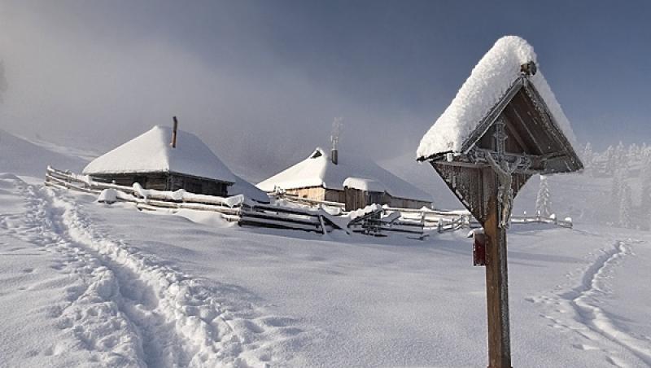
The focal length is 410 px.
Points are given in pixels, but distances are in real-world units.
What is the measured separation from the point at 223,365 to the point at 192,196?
43.3 ft

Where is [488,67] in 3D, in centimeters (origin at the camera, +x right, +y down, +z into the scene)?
(164, -118, 412)

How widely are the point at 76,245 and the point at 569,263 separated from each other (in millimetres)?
15984

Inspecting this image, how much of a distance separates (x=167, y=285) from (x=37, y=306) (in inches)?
75.0

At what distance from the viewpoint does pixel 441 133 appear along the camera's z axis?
13.0 ft

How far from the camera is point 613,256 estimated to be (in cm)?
1955

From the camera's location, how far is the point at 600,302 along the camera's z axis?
850cm

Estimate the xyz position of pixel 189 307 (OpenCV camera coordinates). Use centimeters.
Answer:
(-190, 172, 571)

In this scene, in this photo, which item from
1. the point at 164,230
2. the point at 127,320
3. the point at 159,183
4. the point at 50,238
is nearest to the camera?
the point at 127,320

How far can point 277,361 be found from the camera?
4.32 m

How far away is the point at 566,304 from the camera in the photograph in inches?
312

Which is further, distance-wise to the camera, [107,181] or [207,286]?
[107,181]

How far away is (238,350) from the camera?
452 cm

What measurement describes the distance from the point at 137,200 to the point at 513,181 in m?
16.8

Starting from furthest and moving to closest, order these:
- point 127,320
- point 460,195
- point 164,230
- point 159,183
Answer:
point 159,183, point 164,230, point 127,320, point 460,195

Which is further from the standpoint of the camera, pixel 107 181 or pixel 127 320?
pixel 107 181

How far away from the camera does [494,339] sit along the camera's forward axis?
3.90m

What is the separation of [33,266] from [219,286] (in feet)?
10.2

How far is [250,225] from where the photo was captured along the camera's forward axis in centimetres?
1531

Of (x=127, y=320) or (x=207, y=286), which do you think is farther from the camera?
(x=207, y=286)

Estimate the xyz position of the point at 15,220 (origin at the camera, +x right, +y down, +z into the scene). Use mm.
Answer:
(-9019, 1055, 11930)

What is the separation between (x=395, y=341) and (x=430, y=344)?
1.41 ft

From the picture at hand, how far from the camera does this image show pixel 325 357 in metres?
4.50
